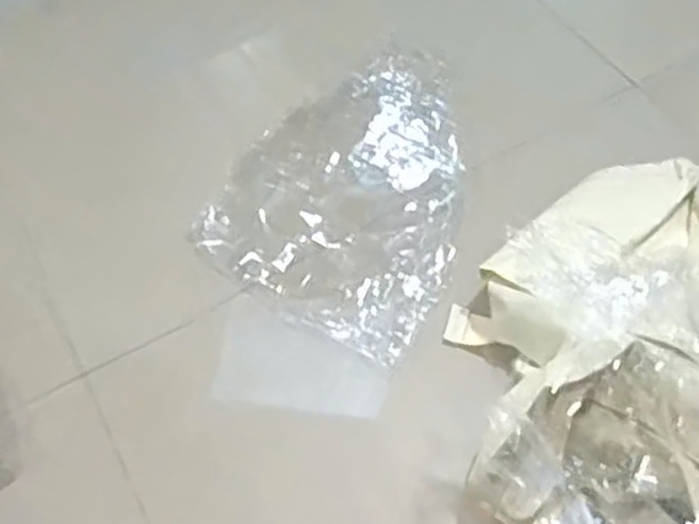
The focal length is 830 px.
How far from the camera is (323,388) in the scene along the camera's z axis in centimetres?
69.2

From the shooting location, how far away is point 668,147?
0.794 m

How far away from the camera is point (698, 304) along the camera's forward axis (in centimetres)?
64.0

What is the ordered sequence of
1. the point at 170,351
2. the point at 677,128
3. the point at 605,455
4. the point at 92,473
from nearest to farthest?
1. the point at 605,455
2. the point at 92,473
3. the point at 170,351
4. the point at 677,128

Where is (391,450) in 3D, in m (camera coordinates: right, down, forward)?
(0.033, 0.150, 0.658)

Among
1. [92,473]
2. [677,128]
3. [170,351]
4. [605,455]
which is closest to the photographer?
[605,455]

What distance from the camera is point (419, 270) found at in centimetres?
72.8

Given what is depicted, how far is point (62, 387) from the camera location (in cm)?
71.0

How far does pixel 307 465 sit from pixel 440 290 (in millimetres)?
187

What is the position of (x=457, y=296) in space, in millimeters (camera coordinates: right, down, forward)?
(92, 30, 714)

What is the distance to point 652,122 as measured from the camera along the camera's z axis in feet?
2.697

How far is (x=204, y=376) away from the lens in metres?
0.709

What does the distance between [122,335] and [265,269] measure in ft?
0.462

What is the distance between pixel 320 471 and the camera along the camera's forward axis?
25.92 inches

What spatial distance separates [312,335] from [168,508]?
0.182 m

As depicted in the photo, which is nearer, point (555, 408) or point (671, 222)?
point (555, 408)

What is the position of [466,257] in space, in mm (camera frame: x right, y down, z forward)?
(102, -4, 727)

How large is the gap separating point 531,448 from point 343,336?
0.188 metres

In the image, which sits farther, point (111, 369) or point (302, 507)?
point (111, 369)

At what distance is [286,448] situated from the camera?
0.671 meters

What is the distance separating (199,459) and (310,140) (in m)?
0.306

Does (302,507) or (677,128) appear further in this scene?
(677,128)

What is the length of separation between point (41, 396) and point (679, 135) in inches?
24.88
